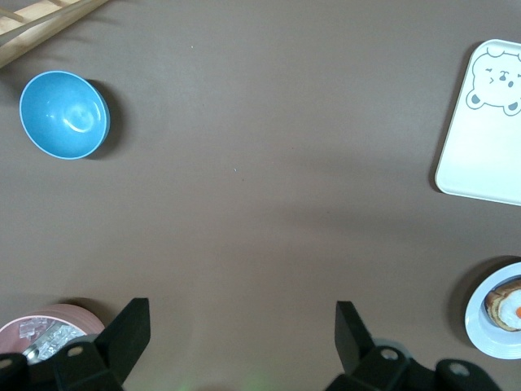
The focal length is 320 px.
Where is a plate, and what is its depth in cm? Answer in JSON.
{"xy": [480, 162], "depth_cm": 57.8}
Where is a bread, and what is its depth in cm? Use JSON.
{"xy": [501, 300], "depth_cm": 61.1}
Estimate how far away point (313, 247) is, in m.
0.61
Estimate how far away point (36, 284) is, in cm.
61.6
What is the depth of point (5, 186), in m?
0.57
